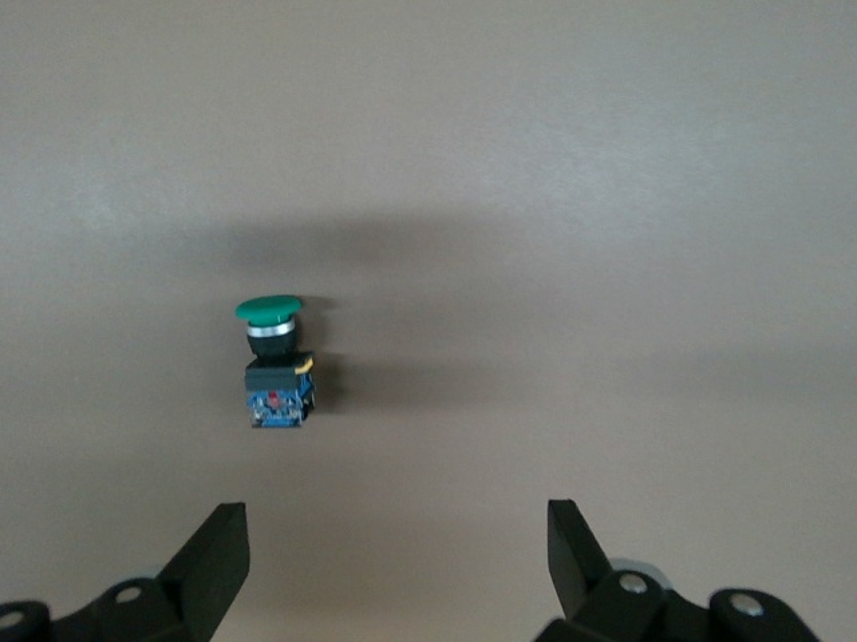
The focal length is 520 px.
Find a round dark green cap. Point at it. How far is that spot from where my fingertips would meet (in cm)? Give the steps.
Where the fingertips would meet: at (397, 511), depth ≈ 16.4 cm
Round dark green cap: at (265, 310), depth ≈ 30.4 cm
Ahead = object depth - fingertip depth = 30.4 - 16.4 = 14.0 cm
Right of the fingertips ≈ -8.7 cm
Down from the fingertips ≈ -6.7 cm
Straight-line distance = √(ahead² + right² + down²) = √(14.0² + (-8.7)² + (-6.7)²) = 17.8 cm
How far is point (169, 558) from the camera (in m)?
0.382
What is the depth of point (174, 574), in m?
0.114
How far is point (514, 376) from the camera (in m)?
0.329
